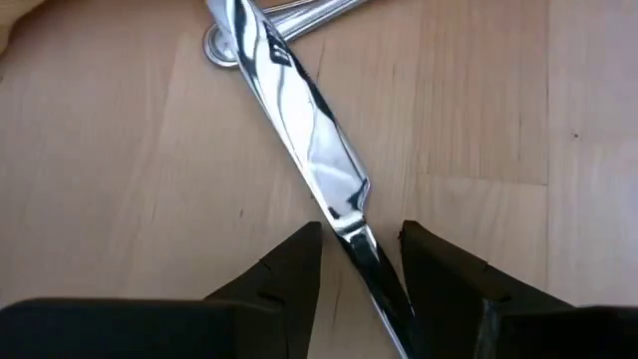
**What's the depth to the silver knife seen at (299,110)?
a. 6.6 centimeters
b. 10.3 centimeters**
b. 10.3 centimeters

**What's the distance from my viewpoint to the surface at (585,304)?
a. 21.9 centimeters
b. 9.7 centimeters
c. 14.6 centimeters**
b. 9.7 centimeters

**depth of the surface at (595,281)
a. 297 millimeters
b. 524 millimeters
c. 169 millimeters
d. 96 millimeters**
d. 96 millimeters

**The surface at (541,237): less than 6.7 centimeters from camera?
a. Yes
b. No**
b. No

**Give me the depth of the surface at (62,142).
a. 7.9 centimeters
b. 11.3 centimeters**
b. 11.3 centimeters

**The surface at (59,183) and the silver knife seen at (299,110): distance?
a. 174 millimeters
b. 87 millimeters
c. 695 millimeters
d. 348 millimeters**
b. 87 millimeters

